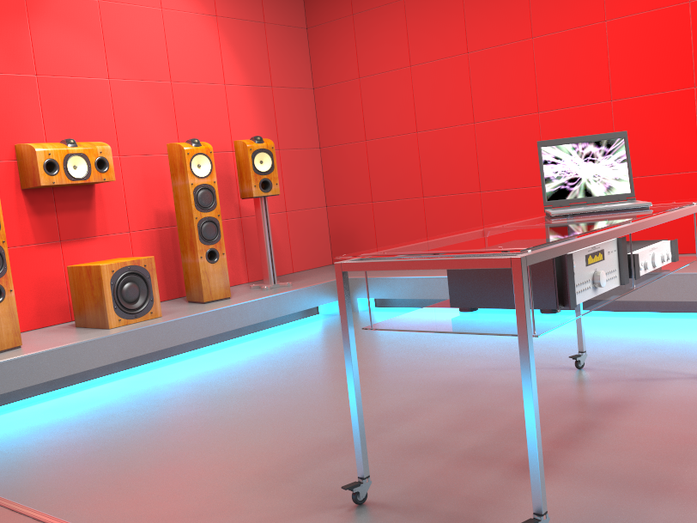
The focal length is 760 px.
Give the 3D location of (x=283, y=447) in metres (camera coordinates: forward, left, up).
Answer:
(2.65, 0.23, -0.65)

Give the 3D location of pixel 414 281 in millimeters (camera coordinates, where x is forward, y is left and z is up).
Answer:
(5088, -438, -132)

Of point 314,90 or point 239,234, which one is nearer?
point 239,234

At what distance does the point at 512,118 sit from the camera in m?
5.35

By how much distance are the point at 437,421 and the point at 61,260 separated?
112 inches

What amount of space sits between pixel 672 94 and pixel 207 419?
342cm

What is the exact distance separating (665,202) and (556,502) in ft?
4.64

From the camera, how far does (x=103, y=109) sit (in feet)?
16.0

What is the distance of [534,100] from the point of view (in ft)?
17.1

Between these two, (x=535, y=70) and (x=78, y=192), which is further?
(x=535, y=70)

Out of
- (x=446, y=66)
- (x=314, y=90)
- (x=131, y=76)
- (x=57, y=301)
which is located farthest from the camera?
(x=314, y=90)

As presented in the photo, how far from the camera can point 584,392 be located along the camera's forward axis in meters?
2.94

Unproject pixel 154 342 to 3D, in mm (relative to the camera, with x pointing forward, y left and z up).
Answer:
(4196, 1077, -447)

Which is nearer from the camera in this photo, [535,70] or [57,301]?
[57,301]

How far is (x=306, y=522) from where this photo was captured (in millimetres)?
2022

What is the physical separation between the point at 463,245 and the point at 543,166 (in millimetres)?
1152

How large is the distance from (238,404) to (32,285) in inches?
74.9

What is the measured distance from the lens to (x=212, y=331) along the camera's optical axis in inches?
178

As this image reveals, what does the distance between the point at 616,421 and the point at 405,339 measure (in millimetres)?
1822

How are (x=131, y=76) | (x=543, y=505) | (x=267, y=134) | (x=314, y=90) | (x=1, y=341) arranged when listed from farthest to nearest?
(x=314, y=90) → (x=267, y=134) → (x=131, y=76) → (x=1, y=341) → (x=543, y=505)

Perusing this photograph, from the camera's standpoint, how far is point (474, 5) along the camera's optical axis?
541 centimetres

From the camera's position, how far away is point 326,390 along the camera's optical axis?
3367 millimetres

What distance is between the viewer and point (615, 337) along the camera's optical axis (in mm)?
3786
